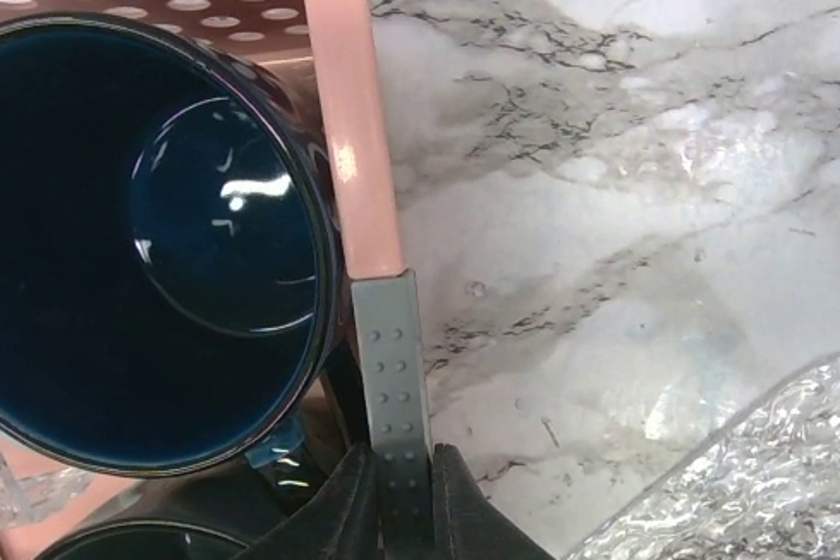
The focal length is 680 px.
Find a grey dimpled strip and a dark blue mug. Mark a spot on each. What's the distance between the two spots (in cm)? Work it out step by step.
Grey dimpled strip: at (385, 301), depth ~ 12.7 cm
Dark blue mug: at (114, 244), depth ~ 18.7 cm
Difference in the image plane ~ 8.4 cm
Depth difference = 18.7 - 12.7 = 6.0 cm
Distance = sqrt(difference in the image plane**2 + depth difference**2) = sqrt(8.4**2 + 6.0**2) = 10.3 cm
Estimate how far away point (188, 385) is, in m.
0.176
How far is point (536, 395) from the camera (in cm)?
21.6
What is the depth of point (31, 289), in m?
0.164
